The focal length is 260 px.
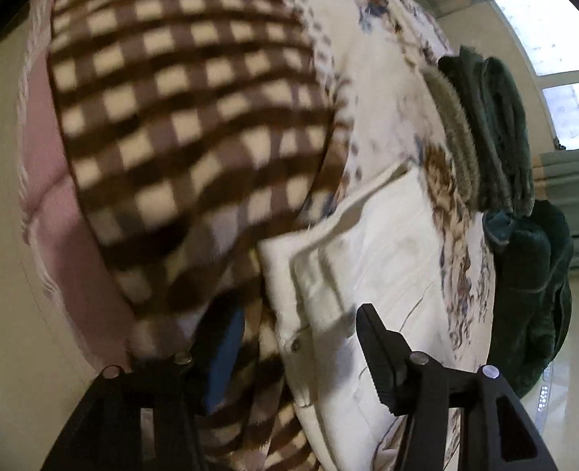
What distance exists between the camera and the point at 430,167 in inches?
12.14

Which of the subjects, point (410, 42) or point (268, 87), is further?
point (410, 42)

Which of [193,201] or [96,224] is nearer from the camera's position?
[96,224]

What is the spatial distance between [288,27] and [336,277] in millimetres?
198

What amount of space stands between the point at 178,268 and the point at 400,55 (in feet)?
1.47

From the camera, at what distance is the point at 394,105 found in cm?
25.8

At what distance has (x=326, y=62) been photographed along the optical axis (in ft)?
0.59

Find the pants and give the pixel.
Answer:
[359,275]

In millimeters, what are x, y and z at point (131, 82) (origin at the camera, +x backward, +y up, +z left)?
(-94, 79, 83)

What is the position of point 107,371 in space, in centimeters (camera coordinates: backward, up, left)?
(-6.4, -4.9, 6.7)

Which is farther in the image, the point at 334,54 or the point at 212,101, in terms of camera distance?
the point at 334,54

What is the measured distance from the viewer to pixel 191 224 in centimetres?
11.3

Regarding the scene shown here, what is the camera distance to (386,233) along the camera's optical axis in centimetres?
17.9

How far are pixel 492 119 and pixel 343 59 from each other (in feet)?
1.19

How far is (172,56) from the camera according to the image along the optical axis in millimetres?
105

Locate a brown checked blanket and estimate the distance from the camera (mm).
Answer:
[181, 118], 111 mm

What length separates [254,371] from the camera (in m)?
0.13

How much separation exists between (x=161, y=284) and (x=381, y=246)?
0.14 m

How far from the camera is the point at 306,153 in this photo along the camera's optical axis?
0.15m
